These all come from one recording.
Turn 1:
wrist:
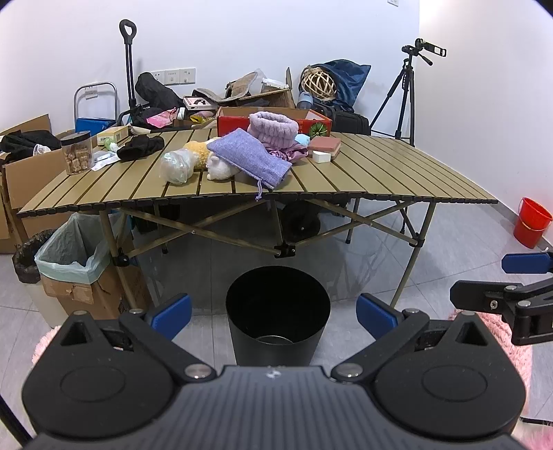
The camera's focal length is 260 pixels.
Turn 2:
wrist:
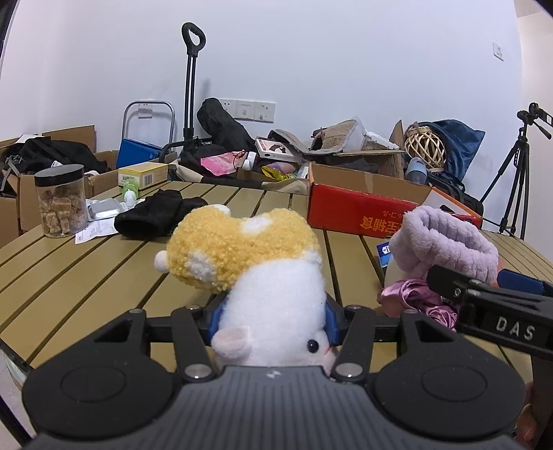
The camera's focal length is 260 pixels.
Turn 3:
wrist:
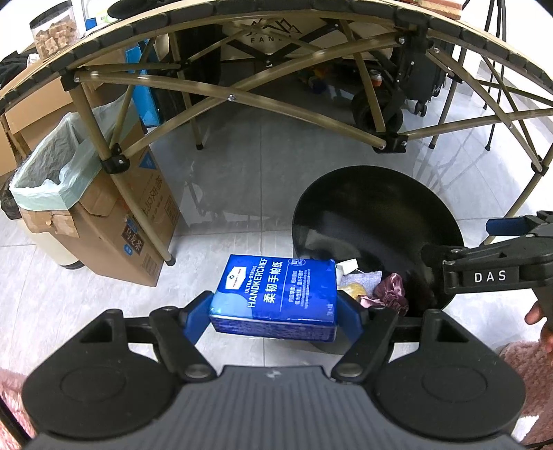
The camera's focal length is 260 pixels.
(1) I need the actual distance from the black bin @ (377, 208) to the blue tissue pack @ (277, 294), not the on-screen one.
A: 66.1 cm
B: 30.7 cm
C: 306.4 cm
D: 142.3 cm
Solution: B: 30.7 cm
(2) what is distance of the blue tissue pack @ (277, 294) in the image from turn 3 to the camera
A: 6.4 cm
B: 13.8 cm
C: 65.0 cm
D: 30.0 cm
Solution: B: 13.8 cm
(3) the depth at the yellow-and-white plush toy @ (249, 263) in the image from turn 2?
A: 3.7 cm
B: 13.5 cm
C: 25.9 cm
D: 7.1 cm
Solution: B: 13.5 cm
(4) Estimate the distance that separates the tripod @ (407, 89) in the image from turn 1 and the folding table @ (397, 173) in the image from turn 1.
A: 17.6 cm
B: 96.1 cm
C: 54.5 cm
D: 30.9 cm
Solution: B: 96.1 cm
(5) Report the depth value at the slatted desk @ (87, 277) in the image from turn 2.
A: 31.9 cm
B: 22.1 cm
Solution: B: 22.1 cm
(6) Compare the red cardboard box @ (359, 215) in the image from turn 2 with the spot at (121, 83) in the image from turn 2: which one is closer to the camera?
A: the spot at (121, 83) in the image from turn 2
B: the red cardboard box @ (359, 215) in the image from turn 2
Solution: B: the red cardboard box @ (359, 215) in the image from turn 2
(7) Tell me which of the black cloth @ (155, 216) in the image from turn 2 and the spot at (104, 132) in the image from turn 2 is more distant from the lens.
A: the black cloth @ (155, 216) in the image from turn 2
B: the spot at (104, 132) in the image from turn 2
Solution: B: the spot at (104, 132) in the image from turn 2
